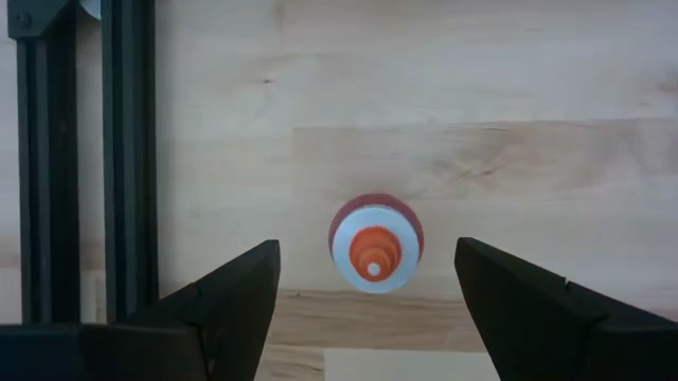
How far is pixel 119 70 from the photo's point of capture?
0.205 metres

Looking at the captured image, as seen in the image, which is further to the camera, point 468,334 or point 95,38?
point 95,38

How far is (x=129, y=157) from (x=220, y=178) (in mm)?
54

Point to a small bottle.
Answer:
[373,246]

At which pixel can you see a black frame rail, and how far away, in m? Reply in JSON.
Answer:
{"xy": [127, 159], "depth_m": 0.203}

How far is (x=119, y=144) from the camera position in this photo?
8.06 inches

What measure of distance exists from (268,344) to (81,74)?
21.2 cm

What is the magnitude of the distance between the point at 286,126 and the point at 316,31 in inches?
2.36

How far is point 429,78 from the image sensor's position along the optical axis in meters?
0.199

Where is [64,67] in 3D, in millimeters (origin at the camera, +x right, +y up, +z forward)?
(-175, 80, 214)

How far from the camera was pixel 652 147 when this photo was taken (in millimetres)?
185

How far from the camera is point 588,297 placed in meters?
0.066

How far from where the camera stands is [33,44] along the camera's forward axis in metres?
0.207

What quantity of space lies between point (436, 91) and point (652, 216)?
0.135 m

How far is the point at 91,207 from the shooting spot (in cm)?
22.0

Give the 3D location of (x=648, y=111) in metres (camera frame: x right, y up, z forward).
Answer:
(0.168, 0.045, 0.185)

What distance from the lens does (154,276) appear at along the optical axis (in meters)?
0.214

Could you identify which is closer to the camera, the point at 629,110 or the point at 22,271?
the point at 629,110
